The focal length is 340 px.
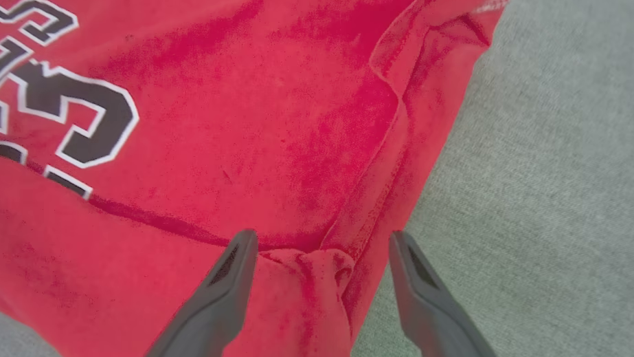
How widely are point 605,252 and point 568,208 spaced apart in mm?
25

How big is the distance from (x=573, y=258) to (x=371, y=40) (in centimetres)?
13.2

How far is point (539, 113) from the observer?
0.163 meters

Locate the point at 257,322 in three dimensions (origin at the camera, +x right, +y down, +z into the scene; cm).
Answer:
(-2.3, 5.6, 13.2)

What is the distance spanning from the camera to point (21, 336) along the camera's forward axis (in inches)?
5.96

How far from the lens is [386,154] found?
14.3cm

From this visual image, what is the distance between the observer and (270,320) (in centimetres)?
13.2

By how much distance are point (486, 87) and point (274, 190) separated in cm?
11.5

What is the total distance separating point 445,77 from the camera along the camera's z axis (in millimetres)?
151

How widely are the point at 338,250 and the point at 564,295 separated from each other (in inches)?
3.98

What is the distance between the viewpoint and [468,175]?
6.09 inches

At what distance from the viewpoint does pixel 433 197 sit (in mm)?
153

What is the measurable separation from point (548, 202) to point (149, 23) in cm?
21.1

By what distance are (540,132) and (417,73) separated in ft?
0.221

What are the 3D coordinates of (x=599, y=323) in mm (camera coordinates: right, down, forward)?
(122, 62, 141)

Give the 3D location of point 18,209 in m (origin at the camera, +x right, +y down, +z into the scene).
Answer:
(-0.132, 0.014, 0.145)

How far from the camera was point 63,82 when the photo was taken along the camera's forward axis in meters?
0.159

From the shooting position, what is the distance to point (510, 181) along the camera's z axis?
0.154 metres
